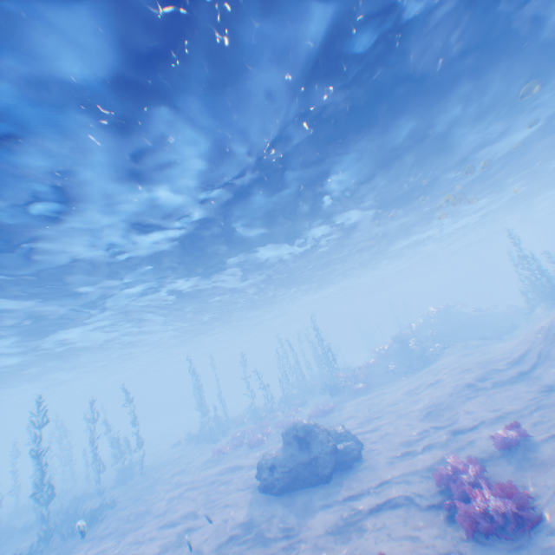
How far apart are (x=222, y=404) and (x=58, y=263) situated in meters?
26.2

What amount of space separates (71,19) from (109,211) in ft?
21.1

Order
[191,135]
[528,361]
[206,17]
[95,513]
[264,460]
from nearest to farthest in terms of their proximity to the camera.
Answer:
[206,17] → [191,135] → [264,460] → [528,361] → [95,513]

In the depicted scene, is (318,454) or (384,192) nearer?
(318,454)

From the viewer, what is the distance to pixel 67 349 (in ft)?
88.3

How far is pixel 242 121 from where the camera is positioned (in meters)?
8.94

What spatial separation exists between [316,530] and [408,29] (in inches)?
605

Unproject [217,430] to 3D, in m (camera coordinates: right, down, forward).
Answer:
(-6.37, 16.18, 29.33)

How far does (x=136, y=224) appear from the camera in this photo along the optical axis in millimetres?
12109

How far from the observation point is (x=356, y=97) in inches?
377

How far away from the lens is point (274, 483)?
1202 centimetres

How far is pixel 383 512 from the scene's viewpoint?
339 inches

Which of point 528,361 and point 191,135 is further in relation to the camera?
point 528,361

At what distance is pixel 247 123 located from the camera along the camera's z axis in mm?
9070

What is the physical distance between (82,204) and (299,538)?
13.4 metres

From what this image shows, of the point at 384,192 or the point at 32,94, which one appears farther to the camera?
the point at 384,192

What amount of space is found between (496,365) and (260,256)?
51.4 feet

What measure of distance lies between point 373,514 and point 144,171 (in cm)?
1339

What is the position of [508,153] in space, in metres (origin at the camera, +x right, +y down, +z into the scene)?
(15.37, -8.22, 18.45)

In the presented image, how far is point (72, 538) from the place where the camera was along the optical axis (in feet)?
50.0

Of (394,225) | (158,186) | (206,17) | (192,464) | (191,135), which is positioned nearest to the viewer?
(206,17)

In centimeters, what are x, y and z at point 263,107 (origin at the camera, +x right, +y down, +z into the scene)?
(-45, -532, 871)

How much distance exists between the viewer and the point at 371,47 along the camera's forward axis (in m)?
8.02
